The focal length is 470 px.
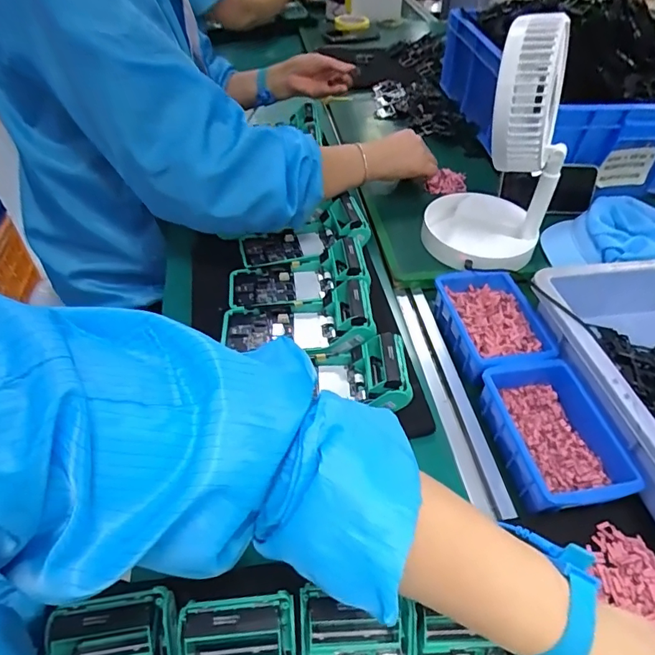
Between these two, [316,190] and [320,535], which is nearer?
[320,535]

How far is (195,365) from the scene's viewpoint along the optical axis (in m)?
0.243

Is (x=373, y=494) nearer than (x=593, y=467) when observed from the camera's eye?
Yes

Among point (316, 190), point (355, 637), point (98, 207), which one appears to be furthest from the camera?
point (98, 207)

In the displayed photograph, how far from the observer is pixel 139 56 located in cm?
44.7

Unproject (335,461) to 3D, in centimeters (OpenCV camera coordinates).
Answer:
(0.4, 7.1, 25.3)

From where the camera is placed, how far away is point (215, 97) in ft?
1.734

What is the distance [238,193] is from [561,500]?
1.454 feet

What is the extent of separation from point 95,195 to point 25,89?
14.0 cm

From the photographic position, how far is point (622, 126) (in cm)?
65.5

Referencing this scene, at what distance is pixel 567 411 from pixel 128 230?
611 mm

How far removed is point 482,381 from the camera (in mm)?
507

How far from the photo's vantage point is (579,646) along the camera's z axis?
0.268m

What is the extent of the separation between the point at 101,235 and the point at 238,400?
1.855 feet

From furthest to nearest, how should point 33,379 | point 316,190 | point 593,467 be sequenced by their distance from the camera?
point 316,190 > point 593,467 > point 33,379

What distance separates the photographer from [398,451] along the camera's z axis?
281 mm

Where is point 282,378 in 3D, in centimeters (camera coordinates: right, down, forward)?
(-2.4, 2.8, 25.6)

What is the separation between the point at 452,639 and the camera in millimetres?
315

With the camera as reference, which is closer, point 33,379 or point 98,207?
point 33,379

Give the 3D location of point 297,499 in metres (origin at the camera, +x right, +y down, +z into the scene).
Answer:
(-0.016, 0.089, 0.246)

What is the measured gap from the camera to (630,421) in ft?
1.374

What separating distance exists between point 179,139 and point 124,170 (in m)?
0.108

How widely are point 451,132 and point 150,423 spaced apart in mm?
845
